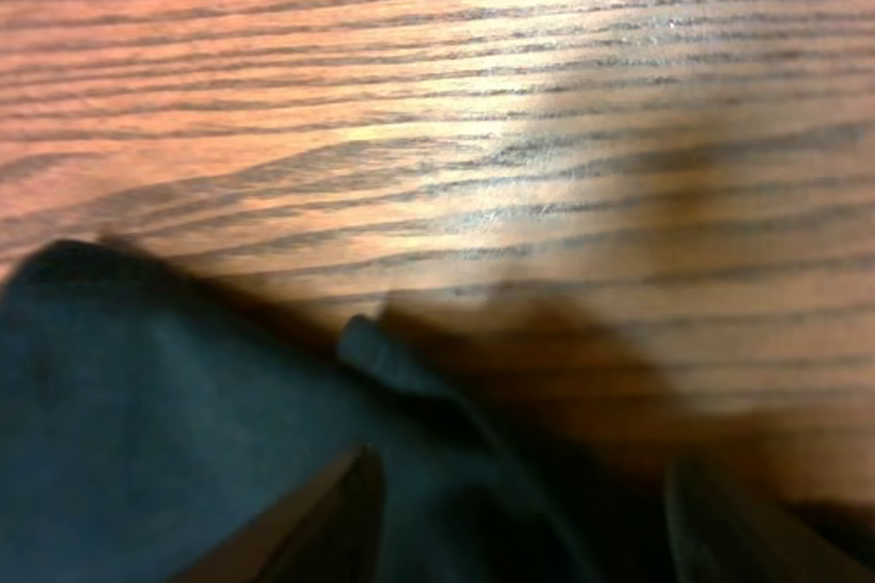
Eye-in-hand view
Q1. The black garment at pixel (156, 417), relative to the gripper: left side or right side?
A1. left

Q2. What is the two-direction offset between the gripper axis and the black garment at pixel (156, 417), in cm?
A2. left: 9.4, down: 2.5

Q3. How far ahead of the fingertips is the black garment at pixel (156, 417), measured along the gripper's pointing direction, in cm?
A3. 4.3

